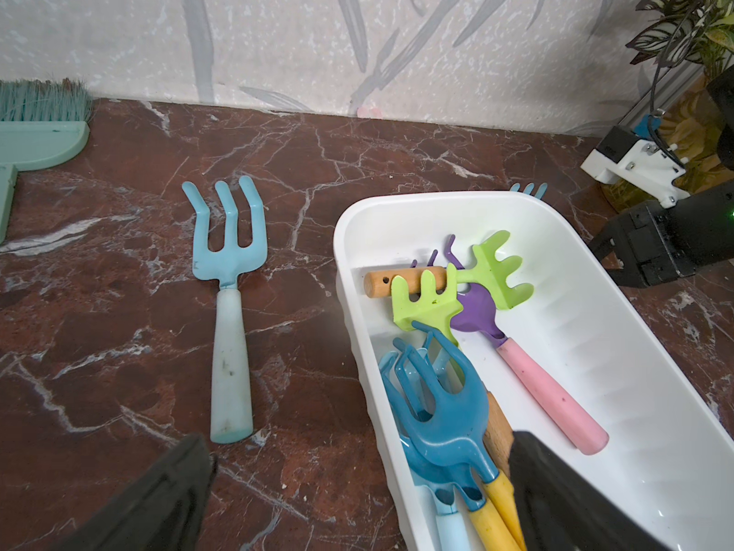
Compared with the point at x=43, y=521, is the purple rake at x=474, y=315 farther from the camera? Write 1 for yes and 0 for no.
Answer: 1
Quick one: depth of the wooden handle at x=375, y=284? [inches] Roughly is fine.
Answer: 10 in
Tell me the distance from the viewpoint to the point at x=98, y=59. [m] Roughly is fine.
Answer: 0.33 m
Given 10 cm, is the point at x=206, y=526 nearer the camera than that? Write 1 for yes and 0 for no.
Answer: 0
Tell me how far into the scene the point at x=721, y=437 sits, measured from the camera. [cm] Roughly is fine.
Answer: 23 cm
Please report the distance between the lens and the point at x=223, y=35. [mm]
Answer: 352 mm
